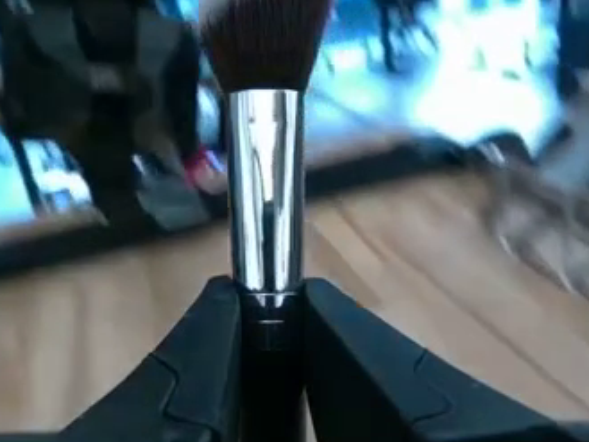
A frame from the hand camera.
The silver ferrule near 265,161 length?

3.6 centimetres

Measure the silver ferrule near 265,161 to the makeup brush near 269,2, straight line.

2.6 centimetres

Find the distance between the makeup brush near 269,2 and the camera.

9.6 centimetres

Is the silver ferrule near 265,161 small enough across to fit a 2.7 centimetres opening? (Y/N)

Y

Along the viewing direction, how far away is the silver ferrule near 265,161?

9.8 centimetres

